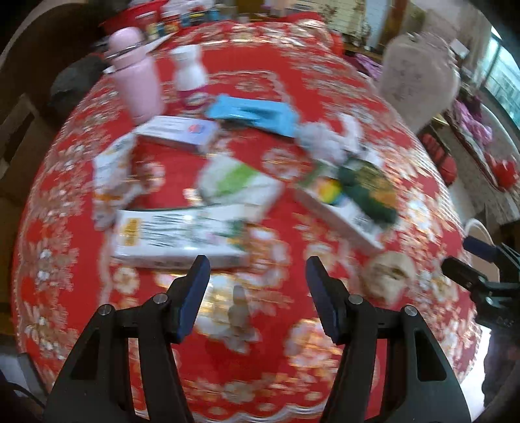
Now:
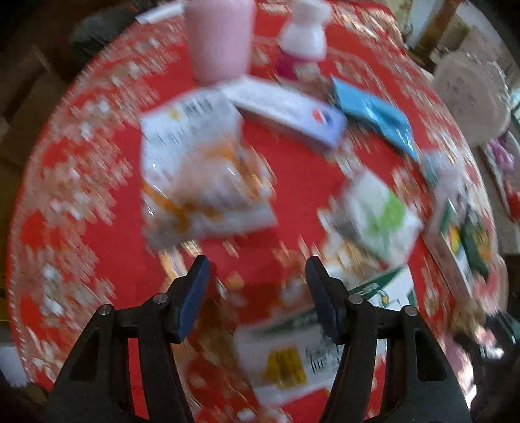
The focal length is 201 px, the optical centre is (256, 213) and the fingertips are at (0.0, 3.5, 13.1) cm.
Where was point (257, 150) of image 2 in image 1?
[157, 160]
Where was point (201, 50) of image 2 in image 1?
[127, 104]
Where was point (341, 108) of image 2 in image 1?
[210, 118]
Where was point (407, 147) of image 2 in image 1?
[281, 130]
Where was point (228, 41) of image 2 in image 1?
[139, 95]
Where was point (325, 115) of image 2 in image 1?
[199, 126]
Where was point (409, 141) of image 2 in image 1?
[283, 124]
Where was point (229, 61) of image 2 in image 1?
[146, 108]
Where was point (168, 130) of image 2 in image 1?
[108, 160]
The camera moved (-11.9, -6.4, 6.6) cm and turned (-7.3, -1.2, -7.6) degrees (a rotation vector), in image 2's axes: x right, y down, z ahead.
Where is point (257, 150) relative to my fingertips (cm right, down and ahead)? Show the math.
In image 1: (157, 160)
Lens distortion: too large to triangulate
Depth: about 17.0 cm
Right of the camera = (x - centre x) * depth / focal length = (257 - 256) * 17.0 / 201 = 0.1 cm
Down from the camera = (y - centre y) * depth / focal length = (150 - 213) * 17.0 / 201 = -5.3 cm
From the fingertips = (right, down, depth) - fingertips = (0.1, -5.3, 17.0) - (0.0, 3.5, 13.1) = (0.1, -8.8, 3.9) cm
Would the fingertips close on that exact spot? no
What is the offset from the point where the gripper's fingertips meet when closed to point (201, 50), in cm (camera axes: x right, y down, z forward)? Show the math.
In image 1: (127, 104)
Lens distortion: too large to triangulate
Depth: about 14.7 cm
Right of the camera: about -5.5 cm
Down from the camera: about -16.4 cm
From the fingertips = (right, down, depth) - fingertips = (-5.5, -16.4, 14.7) - (0.0, 3.5, 13.1) = (-5.5, -19.9, 1.6) cm
Would the fingertips close on that exact spot? no
